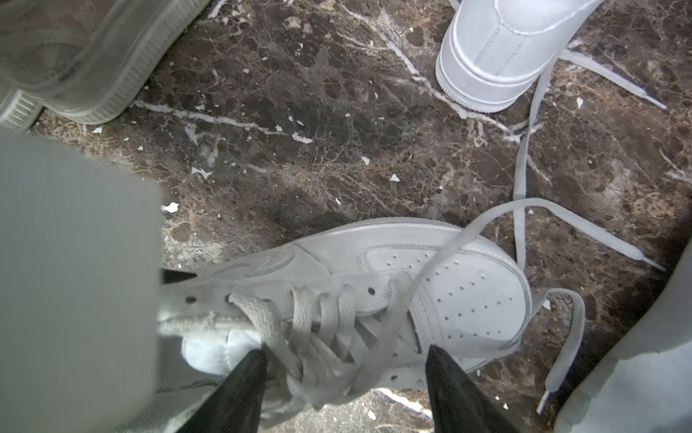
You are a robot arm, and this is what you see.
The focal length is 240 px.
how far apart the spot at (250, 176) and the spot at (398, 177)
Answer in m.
0.127
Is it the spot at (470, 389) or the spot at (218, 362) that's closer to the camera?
spot at (470, 389)
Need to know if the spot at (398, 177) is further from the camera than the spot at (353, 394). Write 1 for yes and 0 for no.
1
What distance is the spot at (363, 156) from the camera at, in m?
0.207
